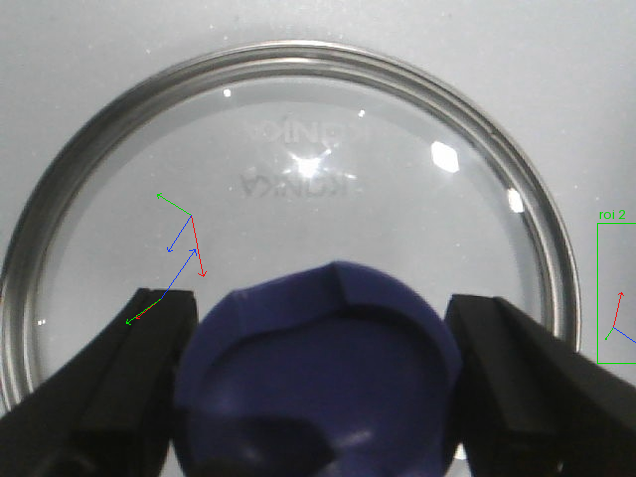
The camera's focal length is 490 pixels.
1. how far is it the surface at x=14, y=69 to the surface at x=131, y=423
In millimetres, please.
That's roughly 129 millimetres.
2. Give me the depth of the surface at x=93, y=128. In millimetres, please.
It's roughly 154 millimetres from the lens.
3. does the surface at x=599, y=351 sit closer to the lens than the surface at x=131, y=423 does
No
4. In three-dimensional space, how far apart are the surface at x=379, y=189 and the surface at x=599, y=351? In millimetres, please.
Close to 99 millimetres.
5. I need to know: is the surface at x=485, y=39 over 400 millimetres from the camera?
No
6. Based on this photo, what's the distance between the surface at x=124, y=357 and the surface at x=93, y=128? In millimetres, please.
Around 94 millimetres.
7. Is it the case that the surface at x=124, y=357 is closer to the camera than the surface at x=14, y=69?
Yes
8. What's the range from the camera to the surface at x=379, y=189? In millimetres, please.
Approximately 165 millimetres.
